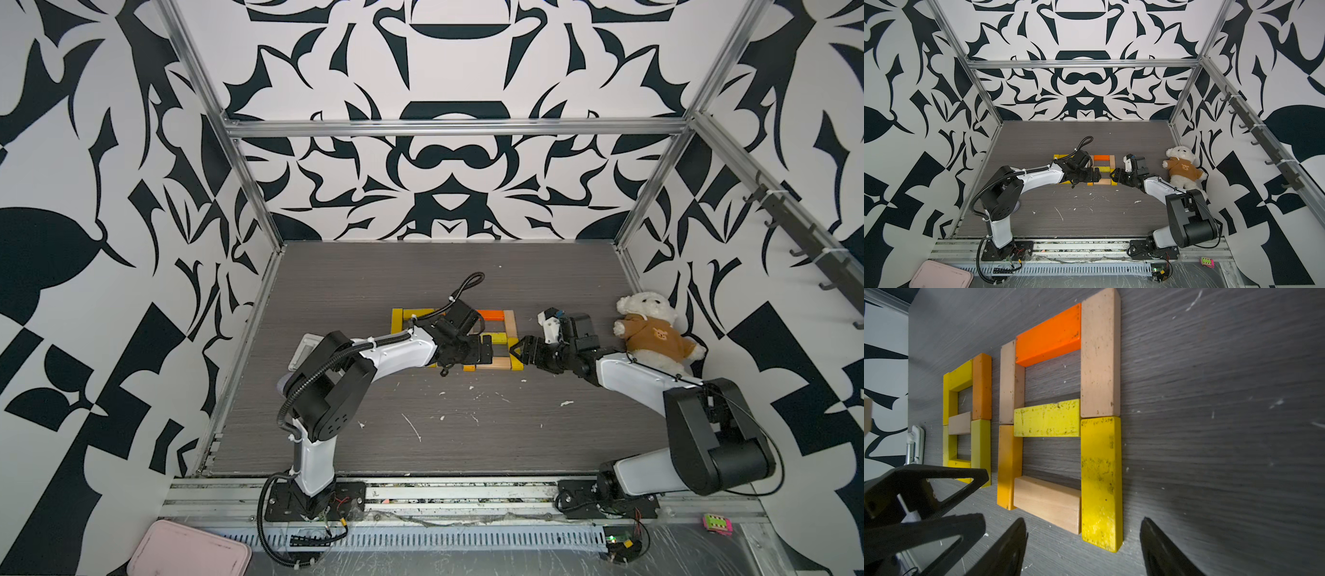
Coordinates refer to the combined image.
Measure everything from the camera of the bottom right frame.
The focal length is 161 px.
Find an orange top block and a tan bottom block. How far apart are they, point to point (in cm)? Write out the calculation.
Orange top block: pixel (1048, 336), depth: about 15.3 cm
Tan bottom block: pixel (1047, 503), depth: about 15.3 cm
Gap across the image: about 14.8 cm
Depth gap = 15.3 - 15.3 = 0.0 cm
Distance = sqrt(gap across the image^2 + depth gap^2) = sqrt(14.8^2 + 0.0^2) = 14.8 cm
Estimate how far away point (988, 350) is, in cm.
24.7
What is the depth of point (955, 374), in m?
0.29
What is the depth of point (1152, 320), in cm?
11.4
